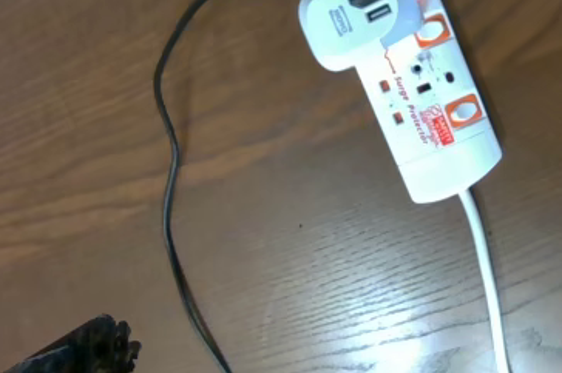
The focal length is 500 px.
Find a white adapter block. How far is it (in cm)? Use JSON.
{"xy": [383, 36], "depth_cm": 28.2}
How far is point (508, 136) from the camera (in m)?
0.336
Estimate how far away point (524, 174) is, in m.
0.339
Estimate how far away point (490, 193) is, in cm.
34.5
